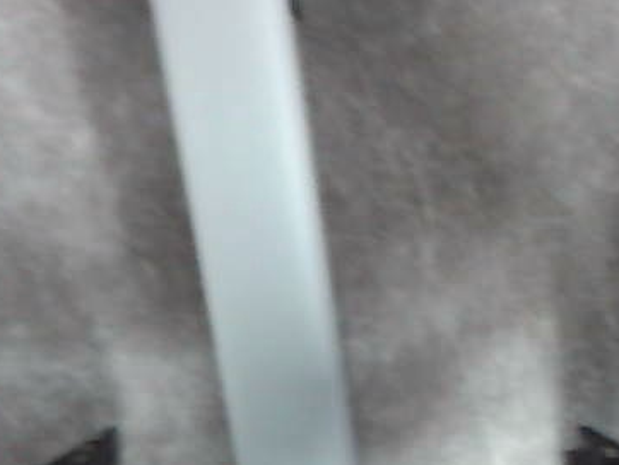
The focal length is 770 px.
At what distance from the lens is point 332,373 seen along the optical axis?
11.8cm

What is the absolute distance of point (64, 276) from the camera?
135mm

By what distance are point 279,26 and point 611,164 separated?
0.062 meters

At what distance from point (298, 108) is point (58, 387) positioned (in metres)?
0.063

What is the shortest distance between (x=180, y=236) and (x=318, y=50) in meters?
0.039

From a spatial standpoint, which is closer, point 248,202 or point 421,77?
point 248,202

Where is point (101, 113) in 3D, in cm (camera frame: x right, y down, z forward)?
(-3.5, -2.0, 13.7)

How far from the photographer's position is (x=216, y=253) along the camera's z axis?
11.5 cm

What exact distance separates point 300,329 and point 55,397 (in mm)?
48

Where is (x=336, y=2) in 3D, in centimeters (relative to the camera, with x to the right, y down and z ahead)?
(0.5, -3.8, 13.5)

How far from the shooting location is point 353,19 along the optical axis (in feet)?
0.441

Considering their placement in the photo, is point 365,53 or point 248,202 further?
point 365,53

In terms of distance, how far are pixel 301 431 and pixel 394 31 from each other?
0.068m

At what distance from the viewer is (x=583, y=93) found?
135 millimetres

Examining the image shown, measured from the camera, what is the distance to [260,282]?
0.115 meters

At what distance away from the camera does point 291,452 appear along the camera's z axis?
11.8cm

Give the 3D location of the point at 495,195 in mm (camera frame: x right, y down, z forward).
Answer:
(32, -6, 134)

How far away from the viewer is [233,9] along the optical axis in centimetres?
11.2

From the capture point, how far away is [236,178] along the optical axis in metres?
0.114

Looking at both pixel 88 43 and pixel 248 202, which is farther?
pixel 88 43

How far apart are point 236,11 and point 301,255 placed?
35 mm
